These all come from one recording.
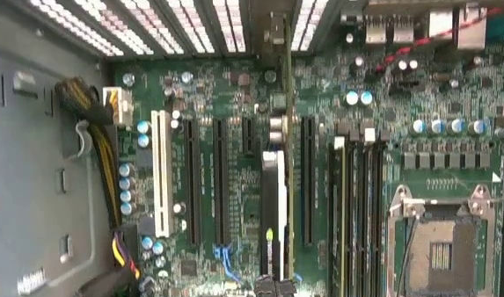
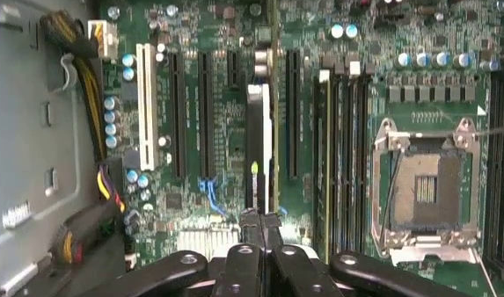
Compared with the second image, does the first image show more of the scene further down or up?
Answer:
up
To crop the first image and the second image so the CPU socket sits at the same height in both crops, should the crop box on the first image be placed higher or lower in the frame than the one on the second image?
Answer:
lower
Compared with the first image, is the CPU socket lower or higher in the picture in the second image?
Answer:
higher
